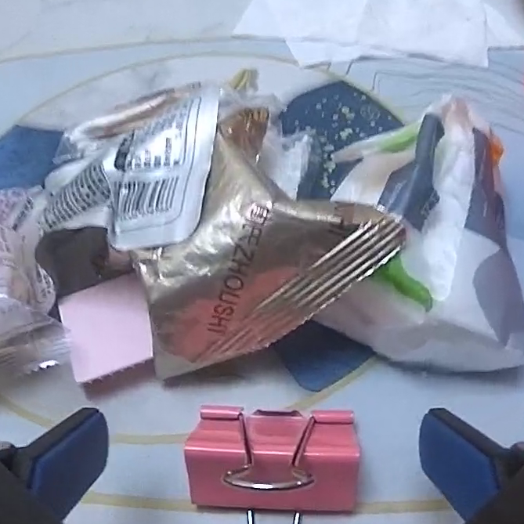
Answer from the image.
How many cm is the pink binder clip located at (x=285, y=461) from the camera along each axis? The axes are x right, y down, z forward; give signed x, y, z.
Answer:
(0.5, 5.0, 15.7)
